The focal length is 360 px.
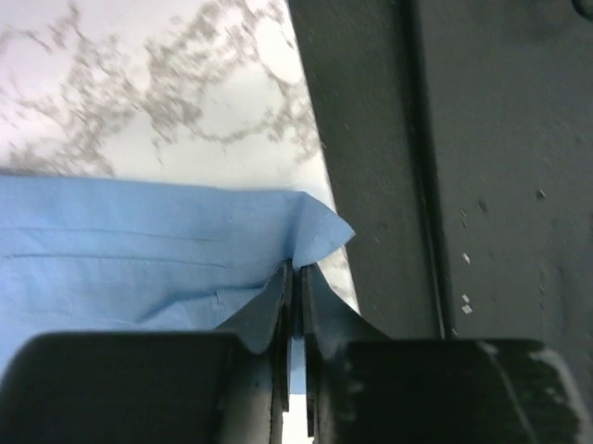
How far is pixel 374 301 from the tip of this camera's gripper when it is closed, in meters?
0.04

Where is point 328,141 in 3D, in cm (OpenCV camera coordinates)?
(1.0, -3.1, 13.5)

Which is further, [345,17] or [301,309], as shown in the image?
[345,17]

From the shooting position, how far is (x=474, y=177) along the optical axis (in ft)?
0.44

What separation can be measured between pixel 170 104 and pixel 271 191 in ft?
0.16

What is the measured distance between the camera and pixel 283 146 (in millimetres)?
134

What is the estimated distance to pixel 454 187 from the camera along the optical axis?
136mm

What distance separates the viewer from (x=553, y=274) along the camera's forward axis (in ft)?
0.48

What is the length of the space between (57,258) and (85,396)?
0.15 m

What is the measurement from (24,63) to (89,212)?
0.06 metres

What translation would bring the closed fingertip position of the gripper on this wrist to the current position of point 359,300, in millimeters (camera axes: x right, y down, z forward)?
(27, 15, 11)

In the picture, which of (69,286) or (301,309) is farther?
(69,286)

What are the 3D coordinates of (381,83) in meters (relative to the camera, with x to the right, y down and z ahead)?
(0.028, -0.049, 0.126)

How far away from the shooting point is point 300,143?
133 mm

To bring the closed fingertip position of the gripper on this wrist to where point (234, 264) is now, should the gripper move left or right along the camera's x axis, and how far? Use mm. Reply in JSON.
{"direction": "left", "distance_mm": 26}

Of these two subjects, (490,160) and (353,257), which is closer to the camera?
(490,160)

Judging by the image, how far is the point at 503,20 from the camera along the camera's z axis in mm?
114

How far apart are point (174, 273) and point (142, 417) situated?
128 millimetres

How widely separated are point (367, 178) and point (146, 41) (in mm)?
91

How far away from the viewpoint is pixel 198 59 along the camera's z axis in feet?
0.41

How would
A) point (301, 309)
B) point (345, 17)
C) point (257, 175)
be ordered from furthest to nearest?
point (257, 175) > point (345, 17) > point (301, 309)

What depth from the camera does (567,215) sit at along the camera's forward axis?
0.14 meters

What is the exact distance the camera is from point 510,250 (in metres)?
0.14

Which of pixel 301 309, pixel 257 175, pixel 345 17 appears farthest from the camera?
pixel 257 175

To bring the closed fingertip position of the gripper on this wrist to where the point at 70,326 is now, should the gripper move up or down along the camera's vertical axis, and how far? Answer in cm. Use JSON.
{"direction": "down", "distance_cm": 2.7}

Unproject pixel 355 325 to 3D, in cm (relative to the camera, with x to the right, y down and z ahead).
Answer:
(1.2, 2.3, 8.2)
